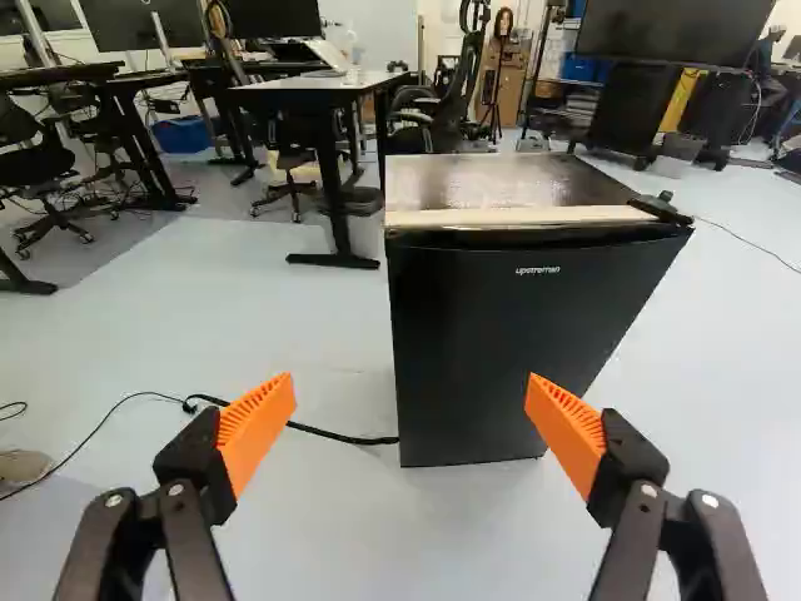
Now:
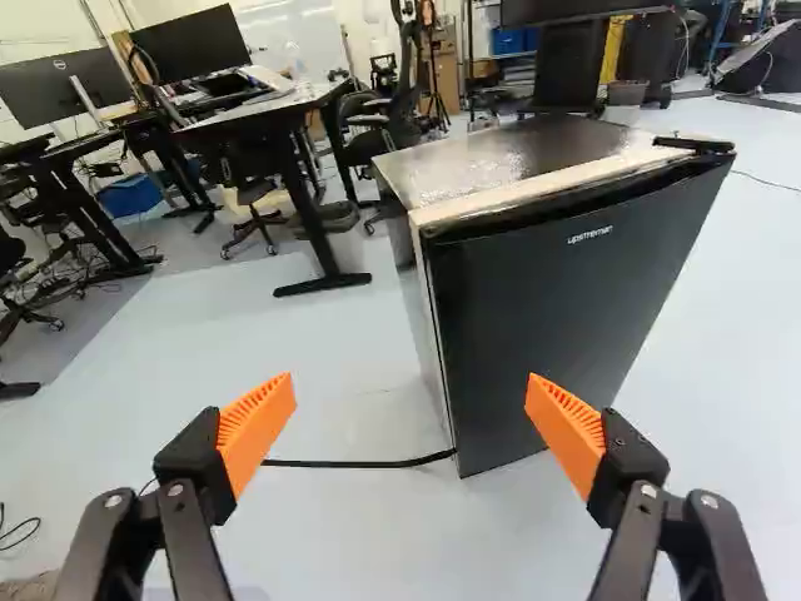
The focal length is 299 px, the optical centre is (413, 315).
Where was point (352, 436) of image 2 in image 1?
[316, 404]
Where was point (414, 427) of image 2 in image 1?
[375, 410]
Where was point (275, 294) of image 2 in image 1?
[288, 260]
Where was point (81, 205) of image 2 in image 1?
[134, 134]
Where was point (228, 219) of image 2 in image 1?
[265, 179]
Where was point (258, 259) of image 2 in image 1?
[281, 223]
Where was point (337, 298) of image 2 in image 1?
[342, 277]
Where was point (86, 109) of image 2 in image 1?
[160, 46]
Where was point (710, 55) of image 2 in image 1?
[780, 129]
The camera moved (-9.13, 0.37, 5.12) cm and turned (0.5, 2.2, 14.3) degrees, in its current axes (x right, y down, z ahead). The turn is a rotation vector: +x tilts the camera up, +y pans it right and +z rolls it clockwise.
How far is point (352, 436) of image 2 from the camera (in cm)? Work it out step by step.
In image 1: (316, 404)
Lens distortion: small
Without the rotation = (316, 404) rotated by (-0.5, -2.2, -14.3) degrees = (329, 431)
Shift in x = 329 - 352 = -23 px
Pixels from centre = 329 - 413 = -84 px
Depth = (focal length * move right - pixels from centre * move ahead) / shift = (299 * (-9.13) - (-84) * 5.12) / (-23) = (-2729.87 - (-430.08)) / (-23) = -2299.79 / (-23) = 100.0 cm
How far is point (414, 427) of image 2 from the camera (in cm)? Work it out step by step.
In image 1: (375, 410)
Lens distortion: small
Without the rotation = (375, 410) rotated by (-0.5, -2.2, -14.3) degrees = (388, 421)
Shift in x = 388 - 414 = -26 px
Pixels from centre = 388 - 413 = -25 px
Depth = (focal length * move right - pixels from centre * move ahead) / shift = (299 * (-9.13) - (-25) * 5.12) / (-26) = (-2729.87 - (-128)) / (-26) = -2601.87 / (-26) = 100.1 cm
